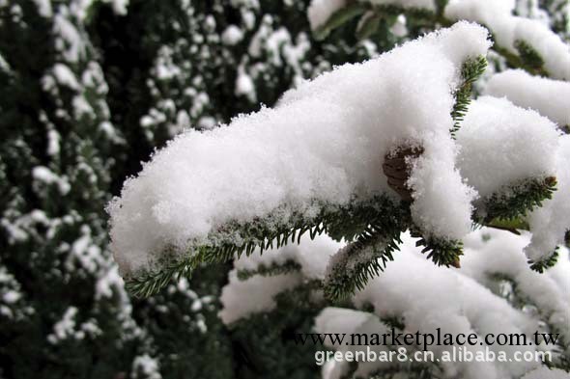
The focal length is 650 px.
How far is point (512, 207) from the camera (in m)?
0.556
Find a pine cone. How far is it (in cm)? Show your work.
Location: (400, 169)
Edge pixels: (402, 199), (404, 146)
Span in the image = √((404 − 402)² + (199 − 146)²) = 53 px
Actual span ≈ 4.3 cm
Depth = focal length × actual span / span in the image = 650 × 4.3 / 53 = 52.7 cm
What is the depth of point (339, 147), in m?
0.552
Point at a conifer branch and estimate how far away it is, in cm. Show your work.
Location: (265, 237)
Edge pixels: (126, 278), (398, 204)
Span in the image = √((398 − 126)² + (278 − 204)²) = 282 px
Actual span ≈ 22.8 cm
Depth = focal length × actual span / span in the image = 650 × 22.8 / 282 = 52.6 cm
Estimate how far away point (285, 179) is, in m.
0.531
